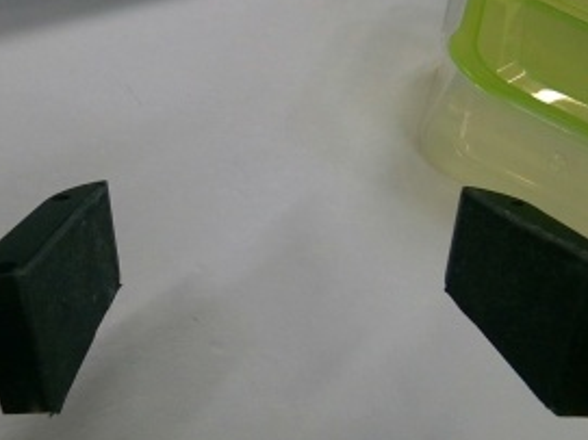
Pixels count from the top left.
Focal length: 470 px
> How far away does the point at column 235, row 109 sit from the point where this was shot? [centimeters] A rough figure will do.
Approximately 18 cm.
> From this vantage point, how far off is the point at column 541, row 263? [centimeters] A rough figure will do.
Approximately 8 cm.
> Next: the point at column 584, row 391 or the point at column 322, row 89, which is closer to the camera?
The point at column 584, row 391.
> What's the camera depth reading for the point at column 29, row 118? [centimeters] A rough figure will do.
Approximately 15 cm.
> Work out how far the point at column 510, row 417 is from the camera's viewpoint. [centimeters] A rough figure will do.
Approximately 15 cm.
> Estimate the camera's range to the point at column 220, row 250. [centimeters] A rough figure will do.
Approximately 15 cm.
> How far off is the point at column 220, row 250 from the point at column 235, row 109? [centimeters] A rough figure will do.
Approximately 7 cm.
